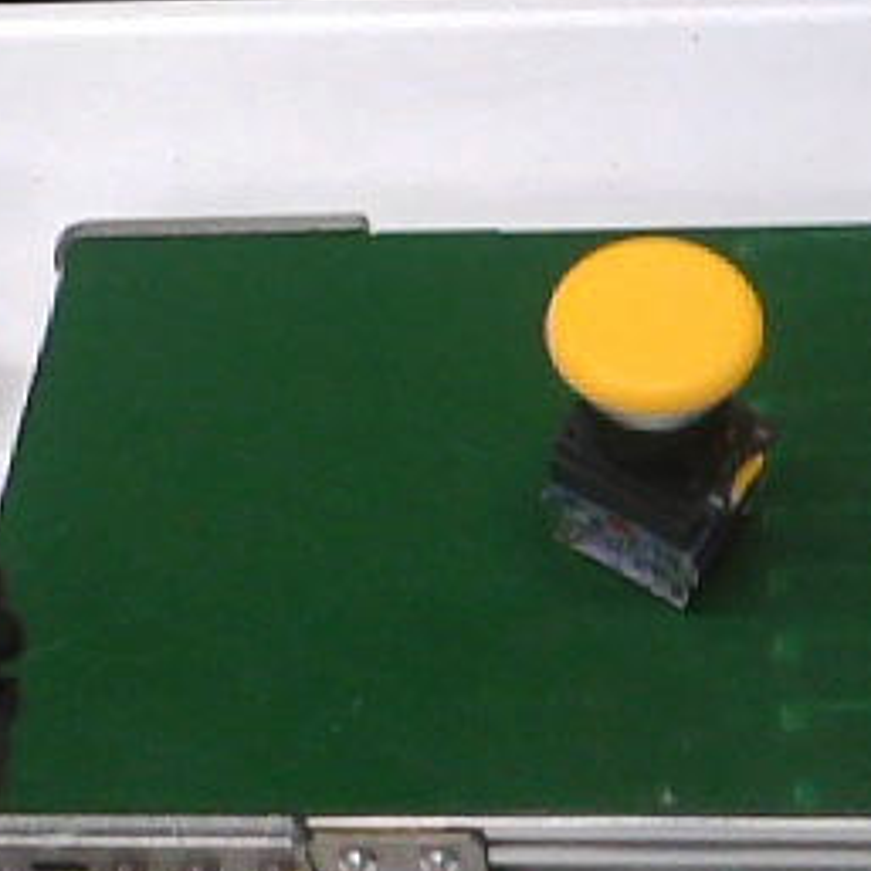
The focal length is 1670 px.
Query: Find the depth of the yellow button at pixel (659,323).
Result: The yellow button at pixel (659,323) sits about 30.8 centimetres away.
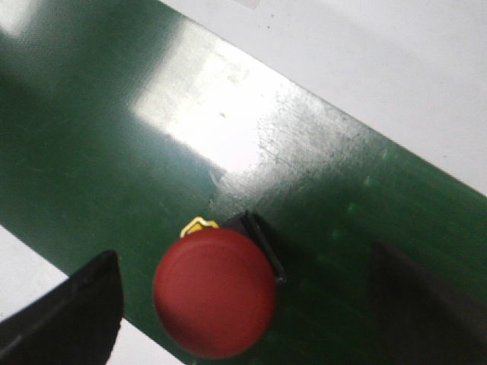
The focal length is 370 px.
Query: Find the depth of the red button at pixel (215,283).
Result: The red button at pixel (215,283) sits about 10.3 centimetres away.
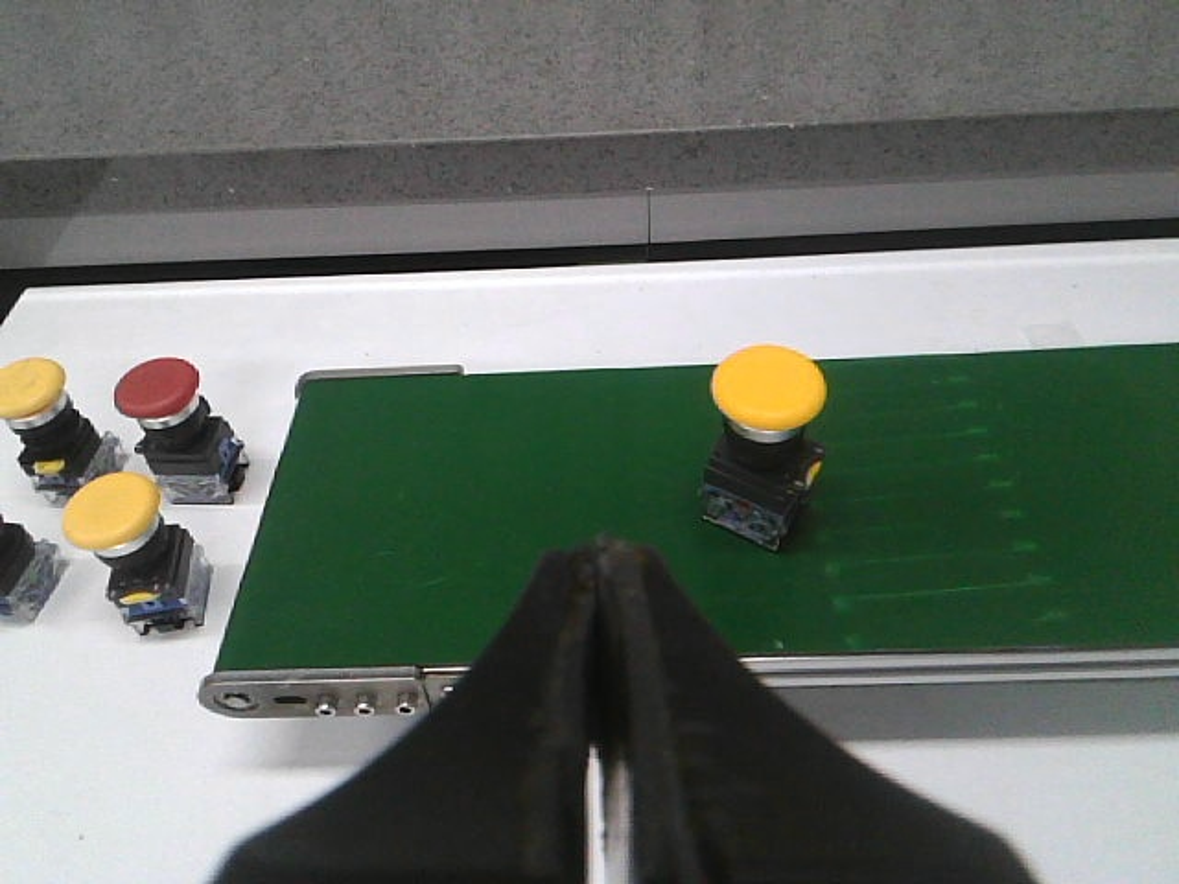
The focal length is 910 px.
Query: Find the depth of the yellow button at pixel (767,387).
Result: The yellow button at pixel (767,387) sits about 32.2 centimetres away.
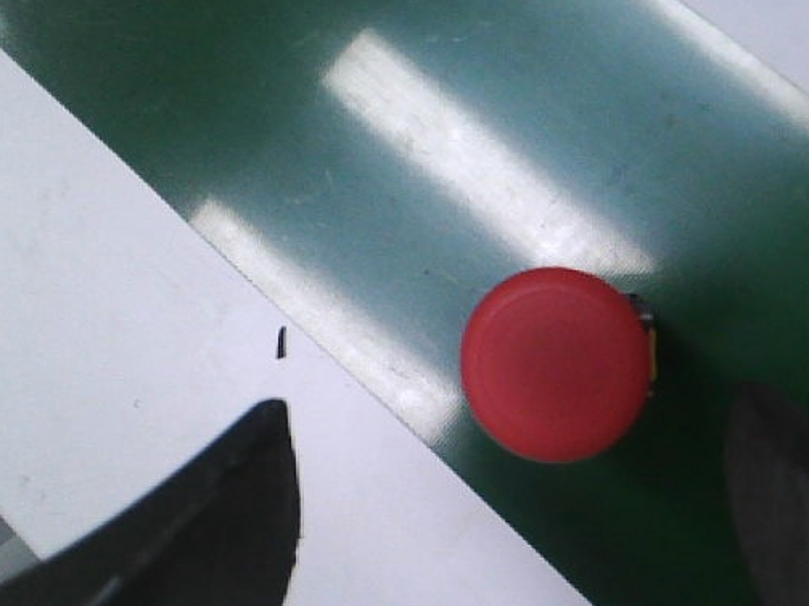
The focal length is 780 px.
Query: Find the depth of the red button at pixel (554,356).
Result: The red button at pixel (554,356) sits about 13.4 centimetres away.
